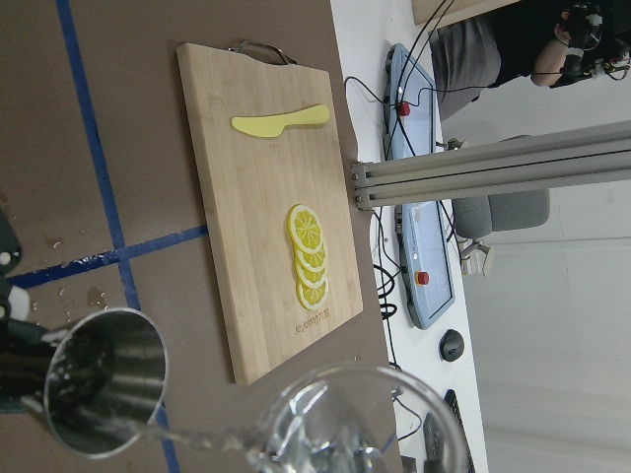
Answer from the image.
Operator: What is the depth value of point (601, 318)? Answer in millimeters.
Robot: 2276 mm, roughly.
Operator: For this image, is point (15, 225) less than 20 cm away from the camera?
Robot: No.
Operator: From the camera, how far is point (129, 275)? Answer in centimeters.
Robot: About 37.2 cm.
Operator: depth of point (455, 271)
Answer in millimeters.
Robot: The depth is 1278 mm.
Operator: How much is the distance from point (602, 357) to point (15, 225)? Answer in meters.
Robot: Just about 2.681 m.
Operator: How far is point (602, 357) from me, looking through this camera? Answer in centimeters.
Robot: I'd estimate 231.4 cm.
